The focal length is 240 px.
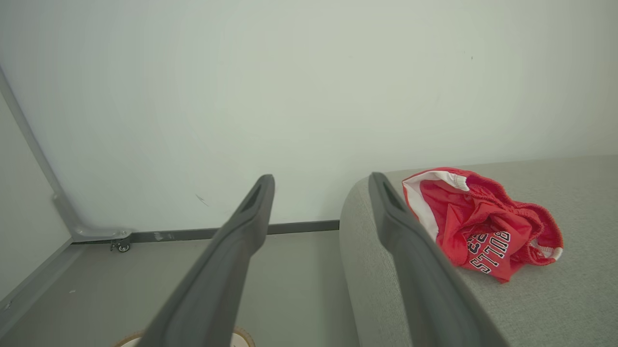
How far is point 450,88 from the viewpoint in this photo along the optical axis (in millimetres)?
701

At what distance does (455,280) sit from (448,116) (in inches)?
32.66

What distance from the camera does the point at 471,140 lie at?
0.783 metres

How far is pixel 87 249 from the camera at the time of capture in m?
0.934

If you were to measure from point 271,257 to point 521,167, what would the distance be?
786mm

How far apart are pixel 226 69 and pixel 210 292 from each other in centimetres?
74.6

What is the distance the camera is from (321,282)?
77.7 centimetres

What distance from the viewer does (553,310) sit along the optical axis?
0.269m

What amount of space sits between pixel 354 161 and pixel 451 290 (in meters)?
0.778

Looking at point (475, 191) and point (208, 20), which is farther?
point (208, 20)

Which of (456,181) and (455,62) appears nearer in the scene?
(456,181)

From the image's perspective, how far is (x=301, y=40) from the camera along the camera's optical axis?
639 millimetres

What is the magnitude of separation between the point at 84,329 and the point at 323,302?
692mm

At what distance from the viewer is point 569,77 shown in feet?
2.238

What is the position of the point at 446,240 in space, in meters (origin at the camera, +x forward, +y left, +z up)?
(0.328, -0.188, -0.068)

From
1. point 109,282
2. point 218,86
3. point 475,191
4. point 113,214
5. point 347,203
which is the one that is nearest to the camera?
point 475,191

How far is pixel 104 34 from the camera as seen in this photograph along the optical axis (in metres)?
0.626

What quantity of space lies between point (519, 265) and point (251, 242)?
1.266ft

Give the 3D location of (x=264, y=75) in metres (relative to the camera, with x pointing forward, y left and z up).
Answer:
(0.683, 0.130, 0.333)

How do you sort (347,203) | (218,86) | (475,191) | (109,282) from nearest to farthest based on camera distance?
(475,191), (347,203), (218,86), (109,282)

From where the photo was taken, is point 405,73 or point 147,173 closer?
point 405,73

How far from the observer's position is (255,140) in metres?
0.779

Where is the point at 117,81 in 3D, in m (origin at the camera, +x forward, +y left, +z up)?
(0.686, 0.567, 0.324)
